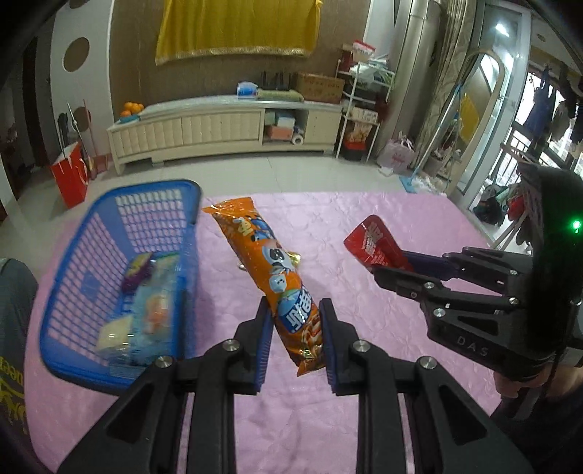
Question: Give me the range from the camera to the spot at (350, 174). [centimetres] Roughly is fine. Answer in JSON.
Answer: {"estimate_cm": 156}

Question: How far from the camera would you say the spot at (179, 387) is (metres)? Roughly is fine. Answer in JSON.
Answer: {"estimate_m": 0.06}

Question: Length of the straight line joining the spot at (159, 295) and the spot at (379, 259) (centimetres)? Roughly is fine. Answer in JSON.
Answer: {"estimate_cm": 21}

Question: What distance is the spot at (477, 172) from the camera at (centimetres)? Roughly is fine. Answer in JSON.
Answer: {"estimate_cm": 134}

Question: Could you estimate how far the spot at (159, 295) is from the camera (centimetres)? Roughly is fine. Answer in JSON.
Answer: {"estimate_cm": 19}

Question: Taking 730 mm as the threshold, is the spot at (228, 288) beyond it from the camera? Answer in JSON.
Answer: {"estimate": false}

